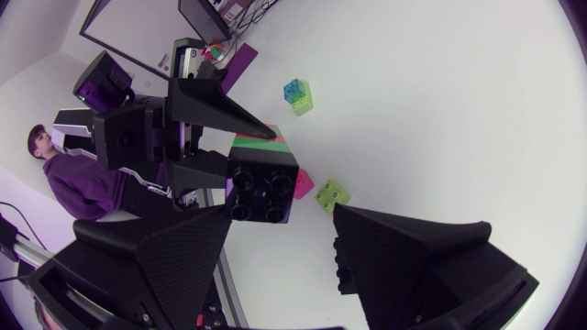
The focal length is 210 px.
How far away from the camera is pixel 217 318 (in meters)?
0.250

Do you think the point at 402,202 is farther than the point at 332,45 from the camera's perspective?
No

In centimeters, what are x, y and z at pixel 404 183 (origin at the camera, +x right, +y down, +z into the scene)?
(12.9, 3.2, 19.9)

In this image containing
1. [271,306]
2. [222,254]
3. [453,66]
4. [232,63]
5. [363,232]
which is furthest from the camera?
[232,63]

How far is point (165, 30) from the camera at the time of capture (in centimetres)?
175.3

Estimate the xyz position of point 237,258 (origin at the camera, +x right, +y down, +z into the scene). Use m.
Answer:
(-0.089, 0.191, 0.340)

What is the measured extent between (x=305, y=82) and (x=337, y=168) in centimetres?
18.2

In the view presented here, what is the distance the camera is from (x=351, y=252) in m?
0.097

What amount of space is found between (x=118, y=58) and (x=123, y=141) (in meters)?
2.608

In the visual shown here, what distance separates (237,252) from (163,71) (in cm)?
240.3

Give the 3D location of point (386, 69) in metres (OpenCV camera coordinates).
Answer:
(0.149, -0.126, 0.265)

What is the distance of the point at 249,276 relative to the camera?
304 mm

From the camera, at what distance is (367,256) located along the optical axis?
80 mm

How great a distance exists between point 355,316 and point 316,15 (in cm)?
63.6

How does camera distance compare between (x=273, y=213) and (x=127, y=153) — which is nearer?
(x=273, y=213)

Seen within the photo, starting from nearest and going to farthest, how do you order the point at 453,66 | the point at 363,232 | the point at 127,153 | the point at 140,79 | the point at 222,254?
1. the point at 363,232
2. the point at 127,153
3. the point at 453,66
4. the point at 222,254
5. the point at 140,79

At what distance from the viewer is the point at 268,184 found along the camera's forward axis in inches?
3.59

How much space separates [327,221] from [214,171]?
0.164 metres

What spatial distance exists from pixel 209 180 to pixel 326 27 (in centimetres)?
44.0

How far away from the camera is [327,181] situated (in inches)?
9.78

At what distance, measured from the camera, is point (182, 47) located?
140mm

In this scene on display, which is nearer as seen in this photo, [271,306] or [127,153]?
[127,153]

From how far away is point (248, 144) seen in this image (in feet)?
0.367
